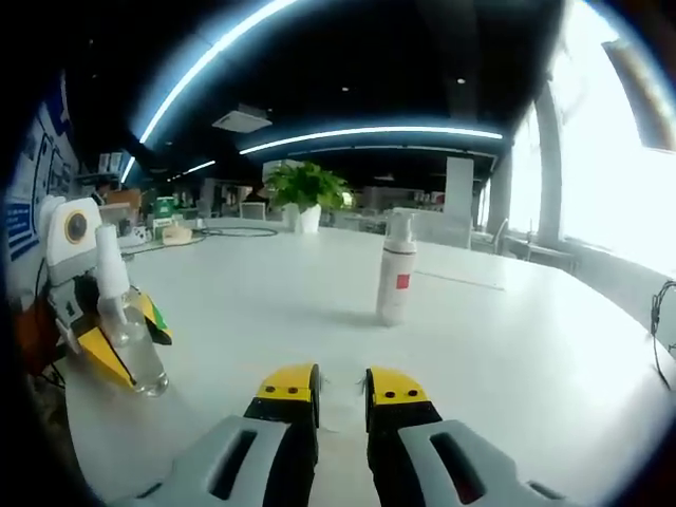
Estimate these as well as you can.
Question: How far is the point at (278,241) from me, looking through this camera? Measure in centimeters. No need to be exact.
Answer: Around 72 centimeters.

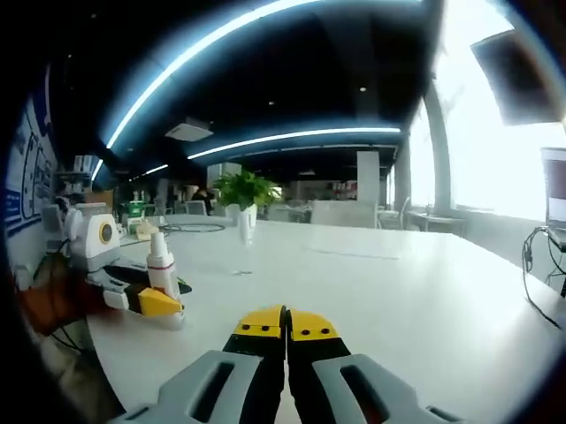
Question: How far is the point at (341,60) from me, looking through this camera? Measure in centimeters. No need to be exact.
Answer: Around 169 centimeters.

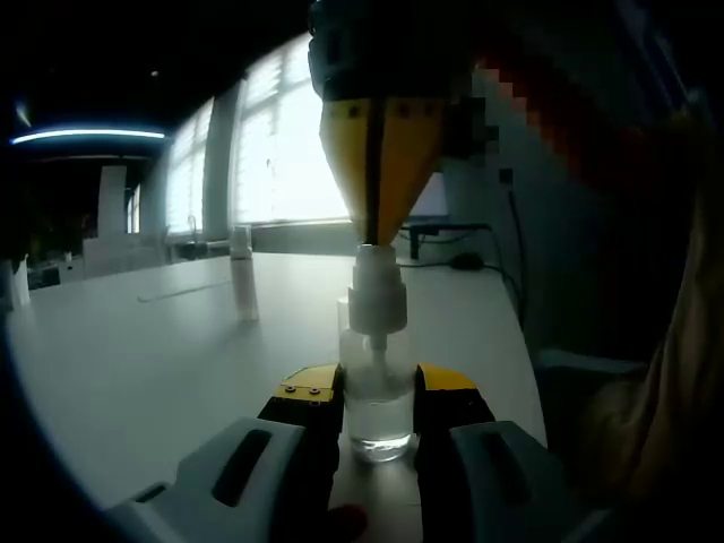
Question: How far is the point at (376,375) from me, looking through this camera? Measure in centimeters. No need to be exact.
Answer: Around 9 centimeters.

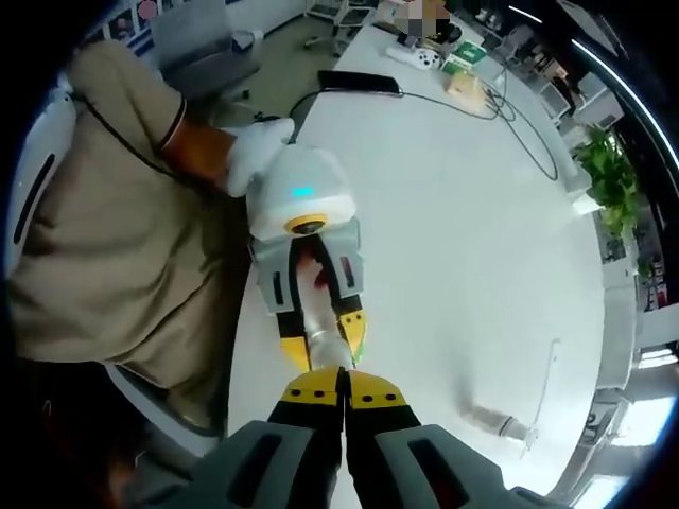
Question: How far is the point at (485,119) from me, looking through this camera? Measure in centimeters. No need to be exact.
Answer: Around 42 centimeters.

